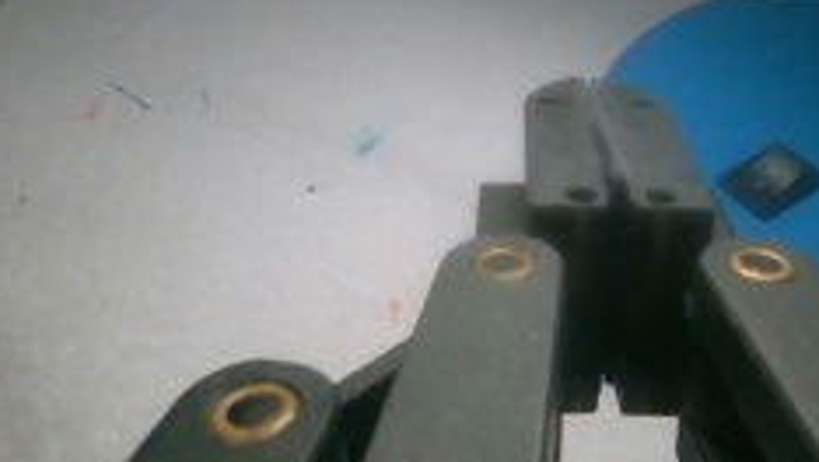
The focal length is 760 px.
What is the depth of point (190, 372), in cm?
17.5
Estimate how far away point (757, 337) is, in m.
0.06
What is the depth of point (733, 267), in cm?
7.1
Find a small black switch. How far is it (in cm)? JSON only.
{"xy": [768, 180], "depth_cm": 17.5}
